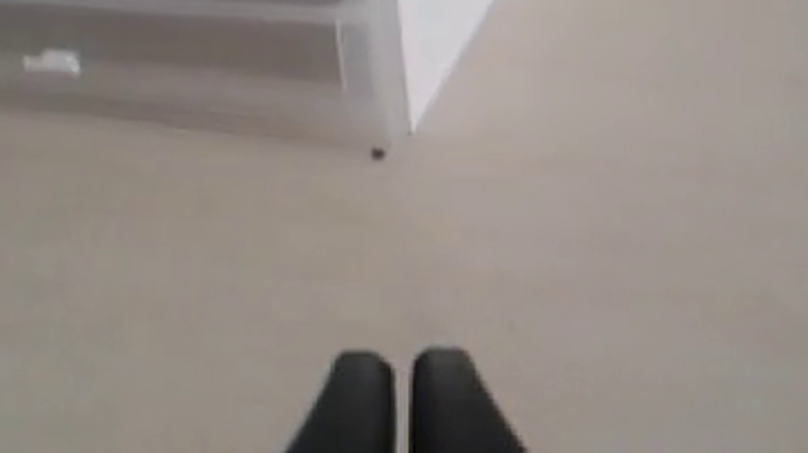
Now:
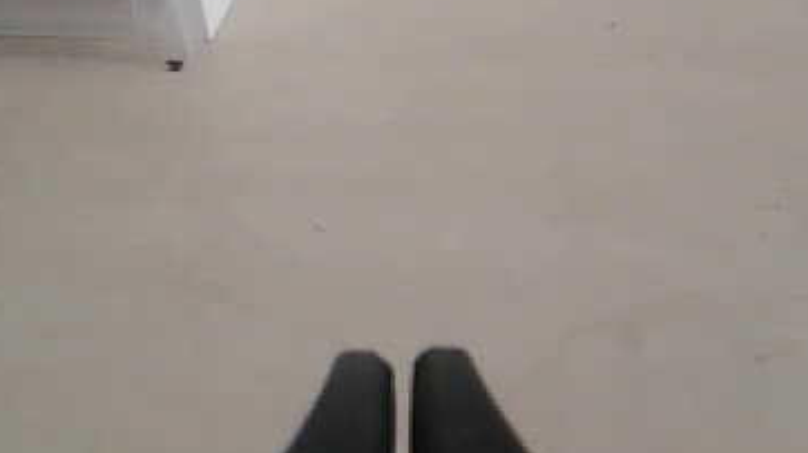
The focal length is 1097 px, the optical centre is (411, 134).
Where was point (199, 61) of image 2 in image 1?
[401, 152]
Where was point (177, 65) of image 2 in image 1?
[380, 155]
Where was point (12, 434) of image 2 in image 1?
out of view
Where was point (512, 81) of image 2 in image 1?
[710, 201]
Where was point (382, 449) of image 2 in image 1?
on the gripper
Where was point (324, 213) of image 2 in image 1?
[517, 316]
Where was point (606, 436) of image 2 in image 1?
out of view
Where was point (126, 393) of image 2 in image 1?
out of view
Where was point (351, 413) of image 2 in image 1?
on the gripper
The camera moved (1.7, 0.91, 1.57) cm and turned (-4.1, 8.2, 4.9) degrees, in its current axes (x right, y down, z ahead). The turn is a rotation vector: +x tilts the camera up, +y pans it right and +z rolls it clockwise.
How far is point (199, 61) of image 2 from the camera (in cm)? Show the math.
Match in image 1: (401, 152)
Lens distortion: small
Corrected for the turn = (401, 152) rotated by (4.1, -8.2, -4.9) degrees = (241, 81)
Shift in x = 241 − 199 = 42 px
Pixels from centre = 241 − 411 = -170 px
Depth = (focal length × move right − pixels from centre × move ahead) / shift = (1097 × 1.7 − (-170) × 1.57) / 42 = (1864.9 − (-266.9)) / 42 = 2131.8 / 42 = 50.8 cm
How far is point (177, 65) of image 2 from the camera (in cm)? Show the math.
Match in image 1: (380, 155)
Lens distortion: small
Corrected for the turn = (380, 155) rotated by (4.1, -8.2, -4.9) degrees = (220, 86)
Shift in x = 220 − 177 = 43 px
Pixels from centre = 220 − 411 = -191 px
Depth = (focal length × move right − pixels from centre × move ahead) / shift = (1097 × 1.7 − (-191) × 1.57) / 43 = (1864.9 − (-299.87)) / 43 = 2164.77 / 43 = 50.3 cm
